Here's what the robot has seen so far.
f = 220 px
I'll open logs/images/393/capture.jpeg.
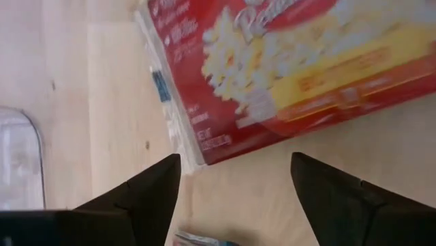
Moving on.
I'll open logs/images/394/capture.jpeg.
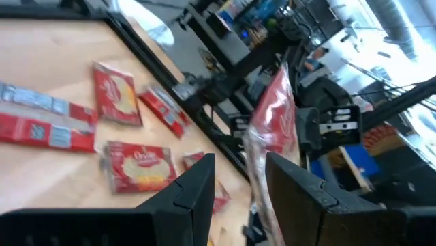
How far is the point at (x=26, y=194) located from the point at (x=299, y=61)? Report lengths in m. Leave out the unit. 0.538
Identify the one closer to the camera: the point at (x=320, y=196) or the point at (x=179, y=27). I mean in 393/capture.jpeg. point at (x=320, y=196)
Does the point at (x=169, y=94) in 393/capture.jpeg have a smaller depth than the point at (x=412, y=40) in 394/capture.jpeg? yes
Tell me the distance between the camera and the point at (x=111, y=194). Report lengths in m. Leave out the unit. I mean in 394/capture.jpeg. 0.386
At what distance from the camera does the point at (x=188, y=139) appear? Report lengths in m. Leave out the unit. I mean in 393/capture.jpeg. 0.146
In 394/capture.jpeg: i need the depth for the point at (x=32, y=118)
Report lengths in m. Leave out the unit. 0.340
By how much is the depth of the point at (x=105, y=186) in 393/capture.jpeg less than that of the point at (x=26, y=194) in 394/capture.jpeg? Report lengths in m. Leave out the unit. 0.115
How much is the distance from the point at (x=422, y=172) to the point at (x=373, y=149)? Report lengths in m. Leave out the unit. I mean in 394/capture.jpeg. 0.751
